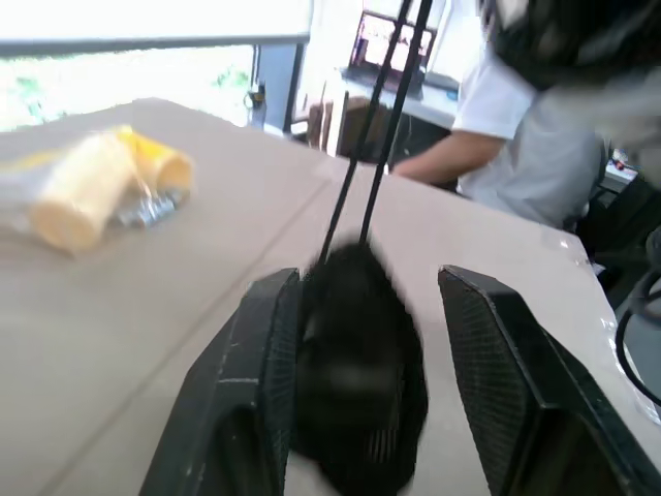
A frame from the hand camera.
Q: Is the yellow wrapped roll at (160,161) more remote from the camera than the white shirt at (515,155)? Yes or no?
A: no
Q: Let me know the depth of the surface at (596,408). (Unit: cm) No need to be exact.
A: 6 centimeters
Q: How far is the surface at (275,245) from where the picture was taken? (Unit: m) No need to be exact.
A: 0.43 meters
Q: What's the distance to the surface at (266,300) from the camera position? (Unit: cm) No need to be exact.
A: 8 centimeters
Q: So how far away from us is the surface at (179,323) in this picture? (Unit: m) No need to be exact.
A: 0.31 meters
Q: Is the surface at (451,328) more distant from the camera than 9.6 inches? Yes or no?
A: no
